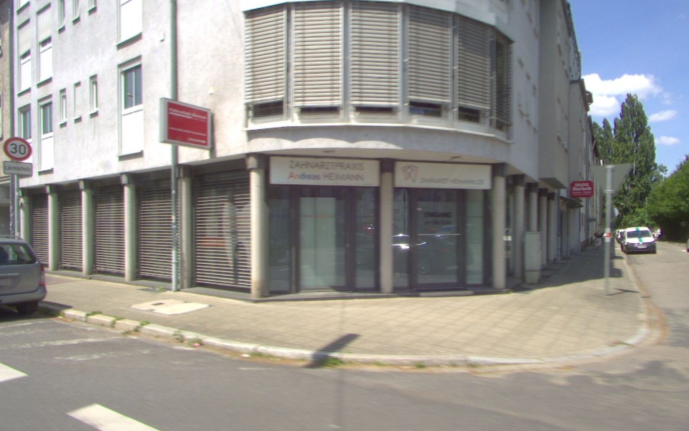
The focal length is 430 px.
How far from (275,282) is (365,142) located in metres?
3.32

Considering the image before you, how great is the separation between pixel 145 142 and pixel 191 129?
9.13 ft

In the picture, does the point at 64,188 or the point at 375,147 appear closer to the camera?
the point at 375,147

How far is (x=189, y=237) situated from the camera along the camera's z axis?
9935mm

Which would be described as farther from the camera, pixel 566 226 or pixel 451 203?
pixel 566 226

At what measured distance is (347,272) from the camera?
9063mm

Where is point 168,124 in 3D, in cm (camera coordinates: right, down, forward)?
(-329, -164, 830)

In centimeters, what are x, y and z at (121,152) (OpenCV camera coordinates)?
(-581, -157, 1156)

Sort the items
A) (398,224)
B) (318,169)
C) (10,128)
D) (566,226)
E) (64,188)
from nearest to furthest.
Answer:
(318,169) < (398,224) < (64,188) < (10,128) < (566,226)

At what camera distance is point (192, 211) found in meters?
10.2

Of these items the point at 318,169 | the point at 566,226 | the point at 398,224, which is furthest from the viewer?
the point at 566,226

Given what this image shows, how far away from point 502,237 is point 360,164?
11.5 feet

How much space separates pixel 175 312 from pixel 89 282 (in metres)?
5.38

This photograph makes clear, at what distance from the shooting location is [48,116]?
49.1 ft

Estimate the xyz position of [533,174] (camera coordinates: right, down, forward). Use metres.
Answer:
(5.45, -1.14, 12.04)

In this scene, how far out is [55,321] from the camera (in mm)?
7724

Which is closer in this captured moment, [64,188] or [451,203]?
[451,203]

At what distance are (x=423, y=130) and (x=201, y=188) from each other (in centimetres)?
532

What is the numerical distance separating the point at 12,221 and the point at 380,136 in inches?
649

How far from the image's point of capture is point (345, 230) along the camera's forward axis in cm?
914

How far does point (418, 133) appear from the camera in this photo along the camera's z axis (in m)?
7.94

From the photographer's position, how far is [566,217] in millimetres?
21055

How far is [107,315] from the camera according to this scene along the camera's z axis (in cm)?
763
